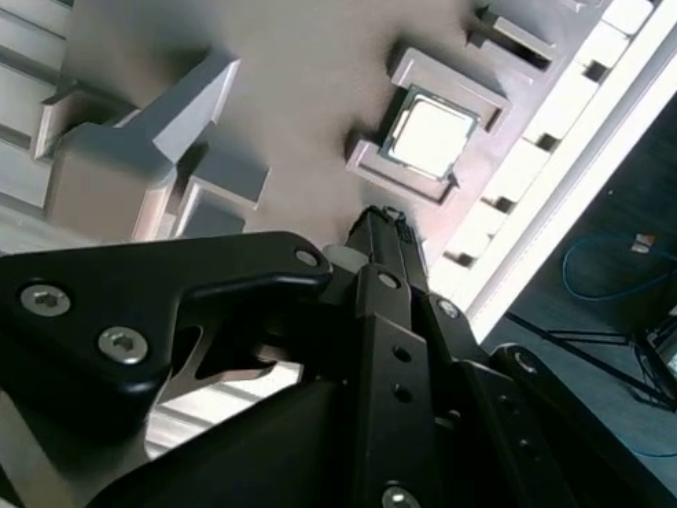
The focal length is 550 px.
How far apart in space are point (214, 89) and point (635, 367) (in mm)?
1492

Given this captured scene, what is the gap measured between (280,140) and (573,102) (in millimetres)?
150

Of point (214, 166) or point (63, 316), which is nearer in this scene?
point (63, 316)

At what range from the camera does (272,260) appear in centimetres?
10.9

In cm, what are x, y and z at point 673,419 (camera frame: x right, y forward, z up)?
(99.4, 156.8, -49.0)

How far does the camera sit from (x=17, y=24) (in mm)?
262

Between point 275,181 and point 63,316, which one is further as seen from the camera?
point 275,181

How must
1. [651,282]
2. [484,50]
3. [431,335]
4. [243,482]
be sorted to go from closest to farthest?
[243,482] → [431,335] → [484,50] → [651,282]

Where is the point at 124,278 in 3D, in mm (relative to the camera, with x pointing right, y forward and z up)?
(-34, 86, -4)

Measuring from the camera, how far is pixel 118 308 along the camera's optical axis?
0.080 meters

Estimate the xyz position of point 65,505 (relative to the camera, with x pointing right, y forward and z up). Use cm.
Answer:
(-3.3, 6.4, -3.0)

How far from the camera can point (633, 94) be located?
27.4 centimetres

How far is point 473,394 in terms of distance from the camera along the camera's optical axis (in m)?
0.093

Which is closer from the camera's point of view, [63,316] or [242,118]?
[63,316]

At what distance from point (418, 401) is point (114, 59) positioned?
0.804 ft

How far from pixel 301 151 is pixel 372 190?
0.043 metres

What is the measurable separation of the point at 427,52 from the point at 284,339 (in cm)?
19.4

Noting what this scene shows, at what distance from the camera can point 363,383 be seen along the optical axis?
8.2 centimetres

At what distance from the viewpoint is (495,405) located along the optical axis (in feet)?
0.294

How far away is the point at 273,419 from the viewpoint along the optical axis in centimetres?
7.7

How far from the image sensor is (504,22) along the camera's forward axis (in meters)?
0.229

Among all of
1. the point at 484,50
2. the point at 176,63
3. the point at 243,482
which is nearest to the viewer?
the point at 243,482

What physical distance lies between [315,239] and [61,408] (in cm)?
24.1
